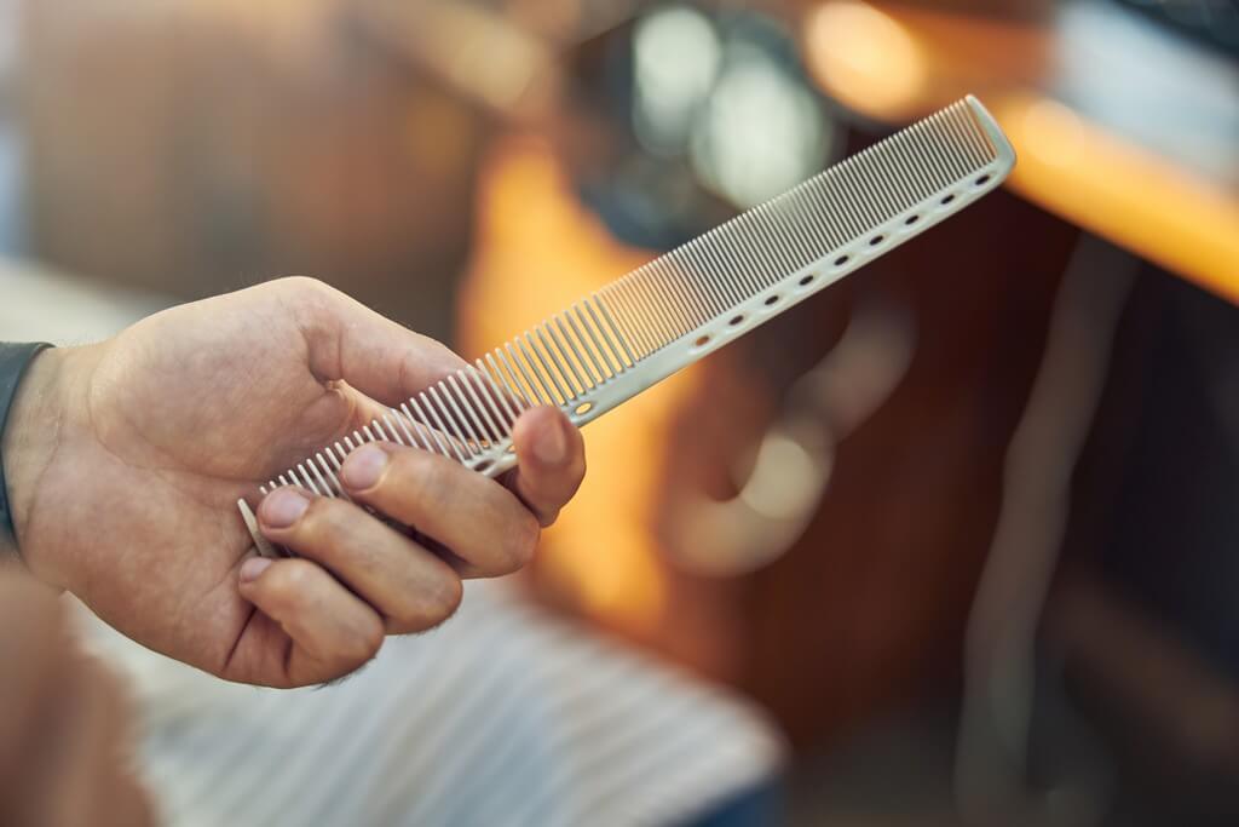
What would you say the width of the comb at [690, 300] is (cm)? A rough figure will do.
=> Approximately 2 centimetres.
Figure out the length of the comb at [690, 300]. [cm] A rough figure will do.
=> Approximately 18 centimetres.
